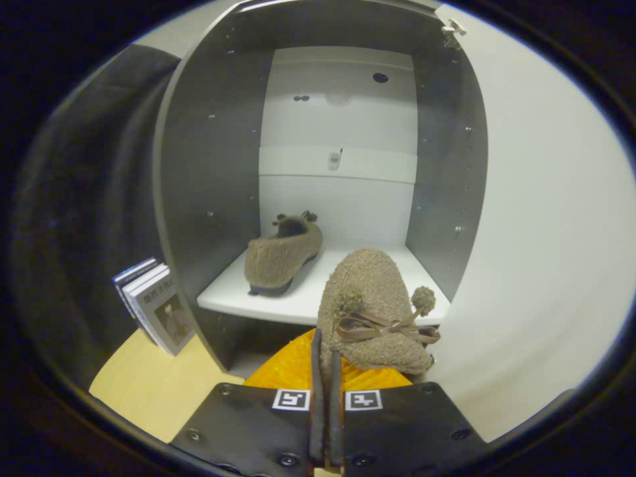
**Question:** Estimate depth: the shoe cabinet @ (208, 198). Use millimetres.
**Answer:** Looks like 273 millimetres.

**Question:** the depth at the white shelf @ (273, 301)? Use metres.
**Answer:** About 0.252 metres from the camera.

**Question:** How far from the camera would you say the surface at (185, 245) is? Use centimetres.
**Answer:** The depth is 23.0 centimetres.

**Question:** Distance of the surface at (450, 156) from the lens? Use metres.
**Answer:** The surface at (450, 156) sits about 0.265 metres away.

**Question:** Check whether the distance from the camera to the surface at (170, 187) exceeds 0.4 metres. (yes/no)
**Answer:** no

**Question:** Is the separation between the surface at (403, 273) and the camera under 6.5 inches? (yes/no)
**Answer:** no

